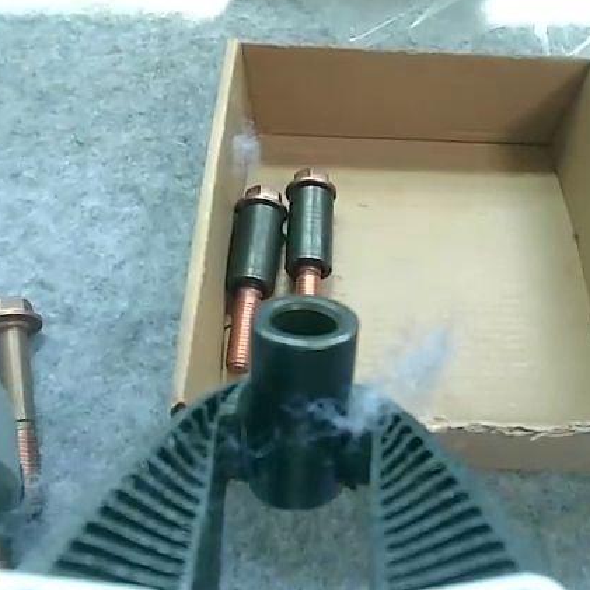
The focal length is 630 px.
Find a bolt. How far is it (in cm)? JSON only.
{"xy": [255, 244], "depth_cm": 23.4}
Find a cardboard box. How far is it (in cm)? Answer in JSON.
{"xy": [499, 219], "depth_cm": 26.9}
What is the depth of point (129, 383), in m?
0.22
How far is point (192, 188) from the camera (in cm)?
27.1
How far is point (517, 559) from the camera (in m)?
0.08
